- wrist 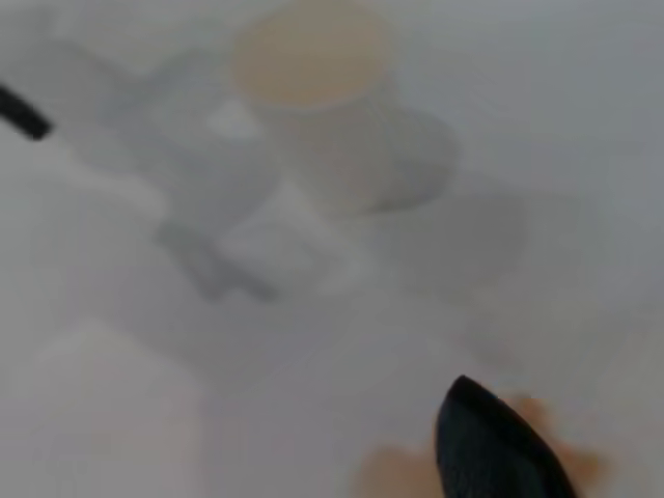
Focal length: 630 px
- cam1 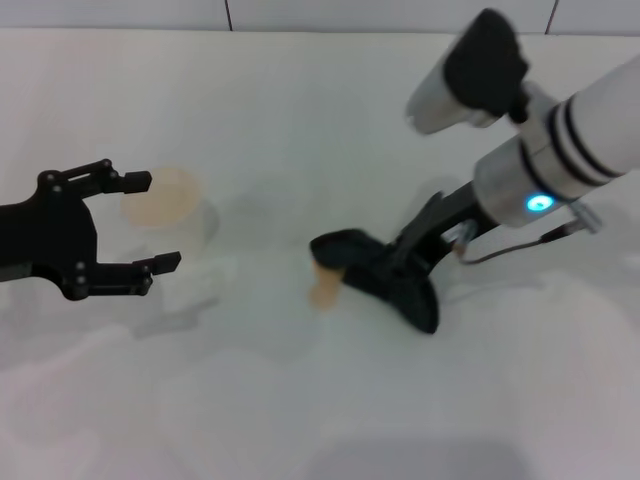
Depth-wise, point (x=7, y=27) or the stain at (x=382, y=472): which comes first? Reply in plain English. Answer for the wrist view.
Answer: In the comparison between point (x=7, y=27) and the stain at (x=382, y=472), the closer to the camera is the stain at (x=382, y=472).
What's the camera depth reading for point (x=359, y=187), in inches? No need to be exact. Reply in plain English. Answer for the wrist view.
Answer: The estimated depth of point (x=359, y=187) from the camera is 13in.
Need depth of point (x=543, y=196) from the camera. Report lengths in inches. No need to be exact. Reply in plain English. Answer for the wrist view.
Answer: The camera's distance to point (x=543, y=196) comes out to 12in.
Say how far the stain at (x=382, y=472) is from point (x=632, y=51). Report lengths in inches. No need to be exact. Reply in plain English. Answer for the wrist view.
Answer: From the stain at (x=382, y=472) to point (x=632, y=51) it is 11in.
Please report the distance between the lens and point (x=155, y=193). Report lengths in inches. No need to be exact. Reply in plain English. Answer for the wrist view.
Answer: Point (x=155, y=193) lies at roughly 14in from the camera.
